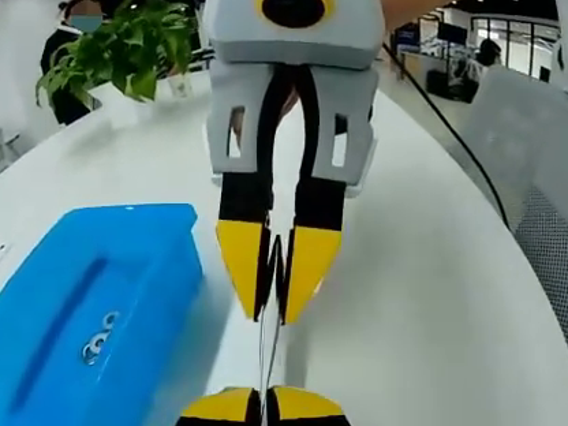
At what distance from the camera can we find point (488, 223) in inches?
8.91

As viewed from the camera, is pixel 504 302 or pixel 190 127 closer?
pixel 504 302

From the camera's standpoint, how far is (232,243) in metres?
0.12

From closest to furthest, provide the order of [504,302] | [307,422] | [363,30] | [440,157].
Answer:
1. [307,422]
2. [363,30]
3. [504,302]
4. [440,157]

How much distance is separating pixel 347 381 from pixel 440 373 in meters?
0.05

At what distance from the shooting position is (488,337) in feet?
0.44

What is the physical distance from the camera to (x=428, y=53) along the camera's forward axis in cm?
470.8

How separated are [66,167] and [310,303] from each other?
544 mm

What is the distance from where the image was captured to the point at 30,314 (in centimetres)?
13.1

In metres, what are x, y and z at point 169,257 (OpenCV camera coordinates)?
(-0.061, 0.023, 0.145)

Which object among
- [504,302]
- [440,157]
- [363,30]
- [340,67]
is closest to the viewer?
[363,30]

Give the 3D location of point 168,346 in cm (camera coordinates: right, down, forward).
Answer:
(-6.5, 7.3, 14.0)

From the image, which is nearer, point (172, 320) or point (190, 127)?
point (172, 320)

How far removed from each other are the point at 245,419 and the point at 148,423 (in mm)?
77

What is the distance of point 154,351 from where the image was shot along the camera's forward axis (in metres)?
0.13

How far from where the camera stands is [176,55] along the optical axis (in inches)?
21.55

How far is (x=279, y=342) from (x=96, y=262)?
0.535 feet

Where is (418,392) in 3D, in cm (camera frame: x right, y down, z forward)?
(7.2, 8.7, 11.4)

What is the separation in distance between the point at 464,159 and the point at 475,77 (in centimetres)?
572.0

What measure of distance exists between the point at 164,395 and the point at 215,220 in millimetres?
155

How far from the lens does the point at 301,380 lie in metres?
0.13

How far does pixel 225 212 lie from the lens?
126 mm

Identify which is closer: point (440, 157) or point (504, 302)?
point (504, 302)
